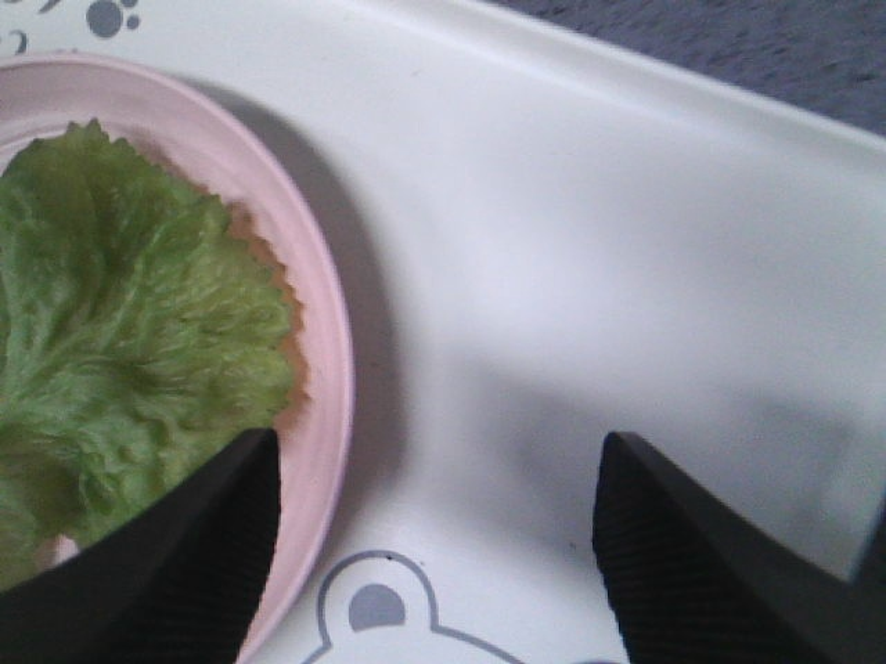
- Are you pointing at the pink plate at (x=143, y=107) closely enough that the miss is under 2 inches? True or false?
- False.
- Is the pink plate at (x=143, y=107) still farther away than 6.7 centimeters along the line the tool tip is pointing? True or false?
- True.
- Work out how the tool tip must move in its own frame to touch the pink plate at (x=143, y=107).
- Left 3.8 inches, up 2.1 inches and forward 5.2 inches.
